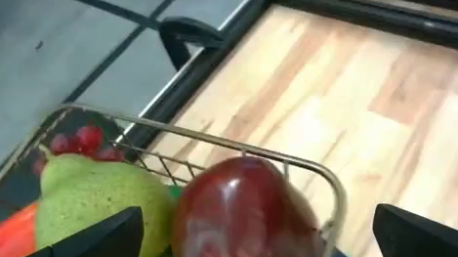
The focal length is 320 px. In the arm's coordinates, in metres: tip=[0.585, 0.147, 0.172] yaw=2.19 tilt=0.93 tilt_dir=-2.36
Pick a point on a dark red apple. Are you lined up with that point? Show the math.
Dark red apple: at (241, 230)
Going straight down, the gripper lands at: (267, 245)
Gap right in the picture: about -0.010 m
Gap up in the picture: about 0.006 m
Picture right, in the arm's axes = (cos(yaw), sin(yaw)) = (cos(2.19), sin(2.19)) = (-0.580, 0.814)
Picture up, in the arm's axes = (-sin(yaw), cos(yaw)) = (-0.814, -0.580)
Move = gap right * picture right + gap up * picture up = -0.010 * (-0.580, 0.814) + 0.006 * (-0.814, -0.580) = (0.001, -0.012) m
Goal = tip + move = (0.585, 0.147) + (0.001, -0.012) = (0.586, 0.135) m
Distance to move = sqrt(0.001^2 + (-0.012)^2) = 0.012 m
Lined up (within 0.02 m)? 0.012 < 0.02, so yes
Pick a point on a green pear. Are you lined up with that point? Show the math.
Green pear: at (100, 197)
Going straight down, the gripper lands at: (267, 245)
Gap right in the picture: about -0.085 m
Gap up in the picture: about 0.030 m
Picture right, in the arm's axes = (cos(yaw), sin(yaw)) = (cos(2.19), sin(2.19)) = (-0.580, 0.814)
Picture up, in the arm's axes = (-sin(yaw), cos(yaw)) = (-0.814, -0.580)
Move = gap right * picture right + gap up * picture up = -0.085 * (-0.580, 0.814) + 0.030 * (-0.814, -0.580) = (0.025, -0.087) m
Goal = tip + move = (0.585, 0.147) + (0.025, -0.087) = (0.610, 0.060) m
Distance to move = sqrt(0.025^2 + (-0.087)^2) = 0.091 m
Lined up (within 0.02 m)? 0.091 >= 0.02, so no
